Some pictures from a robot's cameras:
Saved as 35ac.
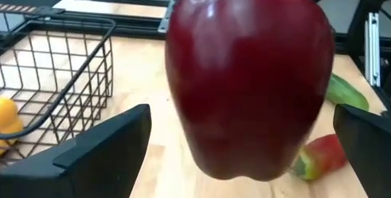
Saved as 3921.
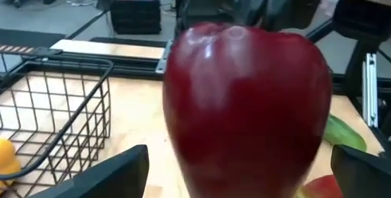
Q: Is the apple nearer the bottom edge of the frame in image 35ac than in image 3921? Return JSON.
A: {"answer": "no"}
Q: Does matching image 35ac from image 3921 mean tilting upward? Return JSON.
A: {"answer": "no"}
